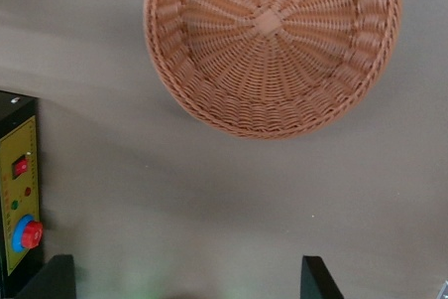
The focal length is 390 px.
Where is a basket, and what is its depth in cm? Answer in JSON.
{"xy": [273, 4], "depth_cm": 47.5}
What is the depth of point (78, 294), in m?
0.737
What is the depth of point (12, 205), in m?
0.549
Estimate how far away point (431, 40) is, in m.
0.486
